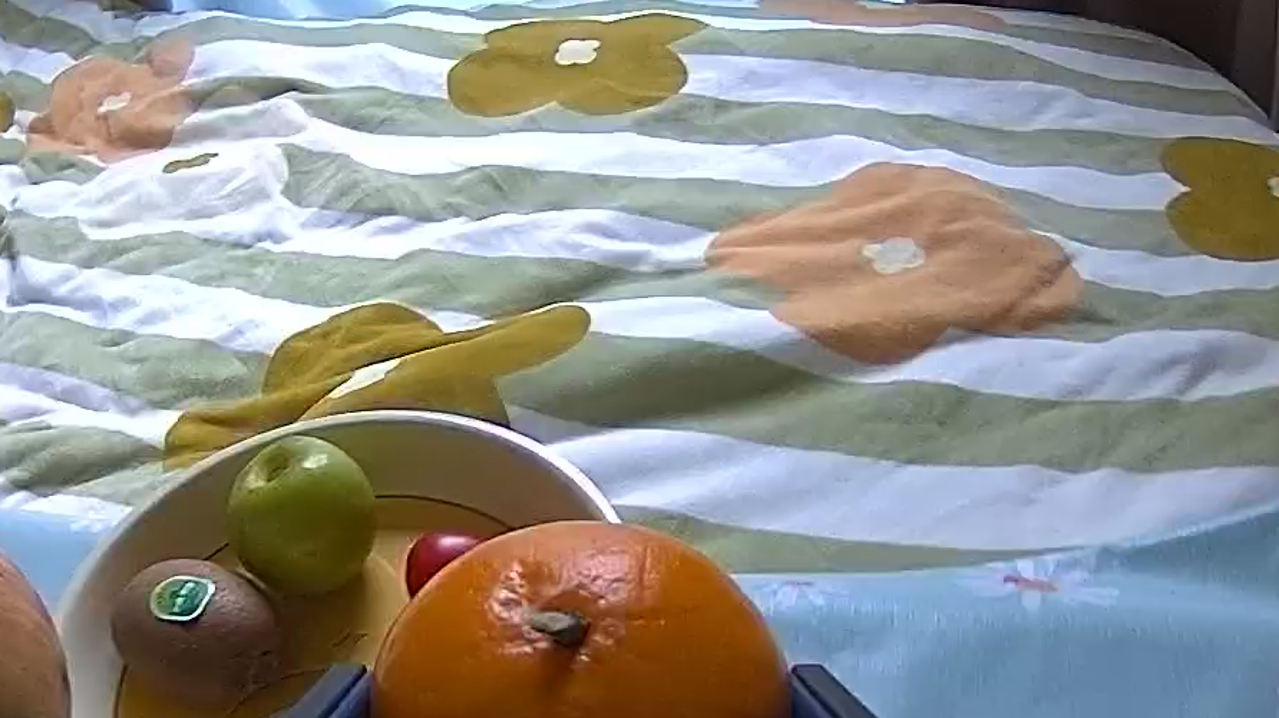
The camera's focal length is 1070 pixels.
Question: If the arm slides the small green fruit at pixel <297, 510> to the right in the image, does that move it away from or toward the orange at pixel <575, 698>?
Answer: toward

Question: Would a stick that only spans the distance from the camera to the orange at pixel <575, 698> be long enough to touch the small green fruit at pixel <297, 510> from the camera?
Answer: no

Question: If a tool must reach the small green fruit at pixel <297, 510> from the side facing the orange at pixel <575, 698>, is that right or left, from the camera's view?
Answer: right

Question: Measuring sideways from the bowl at pixel <440, 472>, which edge of the frame, right or left, could a ruler reach only in the longest distance?
Answer: right

